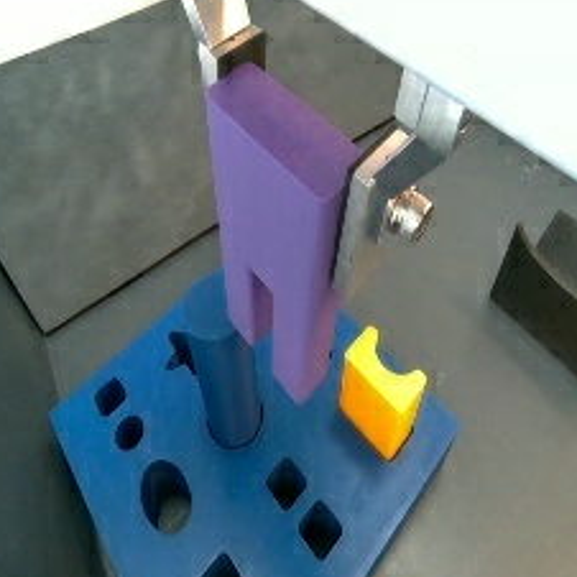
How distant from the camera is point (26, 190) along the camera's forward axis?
40.2 centimetres

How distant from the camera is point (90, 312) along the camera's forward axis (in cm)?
43.0

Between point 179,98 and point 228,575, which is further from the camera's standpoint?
point 179,98

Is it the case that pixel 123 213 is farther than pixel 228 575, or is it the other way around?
pixel 123 213

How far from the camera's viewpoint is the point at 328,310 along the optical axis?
158mm

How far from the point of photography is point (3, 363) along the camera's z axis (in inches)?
12.60

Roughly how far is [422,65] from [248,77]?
8.0 centimetres

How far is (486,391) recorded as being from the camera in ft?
1.23

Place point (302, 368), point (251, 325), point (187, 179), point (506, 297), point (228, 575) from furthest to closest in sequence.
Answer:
point (187, 179) → point (506, 297) → point (228, 575) → point (251, 325) → point (302, 368)

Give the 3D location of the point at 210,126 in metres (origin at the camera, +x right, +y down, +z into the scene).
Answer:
(-0.028, -0.043, 0.141)

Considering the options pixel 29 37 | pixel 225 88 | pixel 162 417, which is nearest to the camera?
pixel 225 88

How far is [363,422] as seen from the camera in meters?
0.29

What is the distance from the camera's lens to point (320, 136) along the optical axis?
0.13 m

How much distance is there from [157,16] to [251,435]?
1.248 ft

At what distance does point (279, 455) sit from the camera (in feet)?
0.96

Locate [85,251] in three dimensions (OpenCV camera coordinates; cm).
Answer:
(-22.4, -3.1, 42.7)

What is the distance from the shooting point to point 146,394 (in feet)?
1.05

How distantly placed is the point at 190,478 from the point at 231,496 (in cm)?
3.2

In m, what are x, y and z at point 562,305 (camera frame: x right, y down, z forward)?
(0.244, 0.011, 0.368)

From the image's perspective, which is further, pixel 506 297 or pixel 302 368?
pixel 506 297

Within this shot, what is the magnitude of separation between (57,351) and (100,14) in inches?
17.86

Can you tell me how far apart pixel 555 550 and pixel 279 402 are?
21.9 cm

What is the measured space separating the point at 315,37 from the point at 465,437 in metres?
0.42
